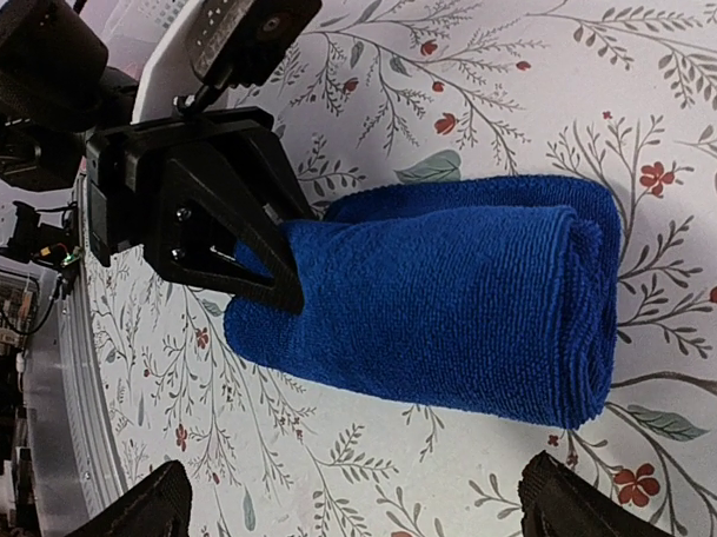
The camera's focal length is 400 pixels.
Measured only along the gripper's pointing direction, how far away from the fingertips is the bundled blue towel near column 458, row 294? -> Something like 2.6 cm.
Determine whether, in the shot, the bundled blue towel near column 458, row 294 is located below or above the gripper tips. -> The bundled blue towel near column 458, row 294 appears above the gripper tips in the shot.
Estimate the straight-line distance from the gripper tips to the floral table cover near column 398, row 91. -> I estimate 18.6 cm.
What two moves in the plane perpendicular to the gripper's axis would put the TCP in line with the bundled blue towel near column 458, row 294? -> Move the gripper 2.6 cm to the right and 4.1 cm up.
